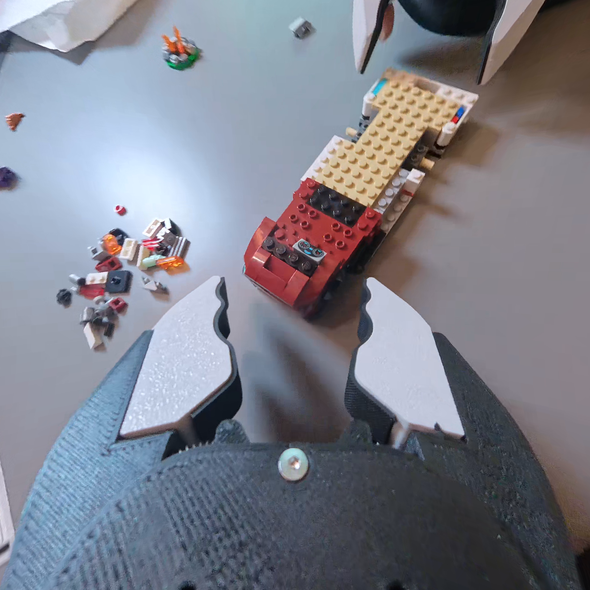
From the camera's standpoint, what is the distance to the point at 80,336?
0.175 meters

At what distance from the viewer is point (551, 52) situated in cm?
18.0

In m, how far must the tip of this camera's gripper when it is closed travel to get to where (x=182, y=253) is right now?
0.092

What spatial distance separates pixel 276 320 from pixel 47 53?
0.400 meters

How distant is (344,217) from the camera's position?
14.3 cm

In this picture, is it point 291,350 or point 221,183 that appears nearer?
point 291,350

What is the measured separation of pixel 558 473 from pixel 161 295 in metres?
0.244

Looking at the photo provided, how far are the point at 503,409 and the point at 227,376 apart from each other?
2.95 inches

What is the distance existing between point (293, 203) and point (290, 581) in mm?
149

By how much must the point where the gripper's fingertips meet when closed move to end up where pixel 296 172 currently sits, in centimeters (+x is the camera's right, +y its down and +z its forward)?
(0.1, -8.3, 4.2)

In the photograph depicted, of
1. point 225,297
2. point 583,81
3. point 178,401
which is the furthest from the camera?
point 583,81

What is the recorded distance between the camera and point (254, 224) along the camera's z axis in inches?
7.08

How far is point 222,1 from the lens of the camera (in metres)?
0.252

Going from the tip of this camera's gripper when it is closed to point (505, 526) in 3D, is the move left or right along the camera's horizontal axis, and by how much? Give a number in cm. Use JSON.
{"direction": "right", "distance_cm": 3.9}

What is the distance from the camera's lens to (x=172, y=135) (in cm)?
21.4

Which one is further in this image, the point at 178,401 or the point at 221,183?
the point at 221,183

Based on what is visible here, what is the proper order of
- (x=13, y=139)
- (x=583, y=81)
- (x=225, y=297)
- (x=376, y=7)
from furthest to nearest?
(x=13, y=139) > (x=583, y=81) > (x=376, y=7) > (x=225, y=297)

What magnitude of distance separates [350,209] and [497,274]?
3.79 inches

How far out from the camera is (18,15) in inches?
10.02

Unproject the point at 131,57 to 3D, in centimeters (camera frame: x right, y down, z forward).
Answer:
(-16.5, -24.0, 25.0)

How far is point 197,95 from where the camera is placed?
222 millimetres

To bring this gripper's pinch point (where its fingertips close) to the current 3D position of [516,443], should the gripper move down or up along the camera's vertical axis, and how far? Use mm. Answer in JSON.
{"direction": "down", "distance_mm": 43}

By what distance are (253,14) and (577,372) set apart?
38.1cm

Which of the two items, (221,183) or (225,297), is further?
(221,183)

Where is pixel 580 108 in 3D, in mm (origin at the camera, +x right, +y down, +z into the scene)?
(191, -125, 166)

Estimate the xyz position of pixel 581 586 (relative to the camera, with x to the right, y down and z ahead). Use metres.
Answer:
(0.120, 0.122, 0.104)

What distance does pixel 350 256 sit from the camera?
13.8 cm
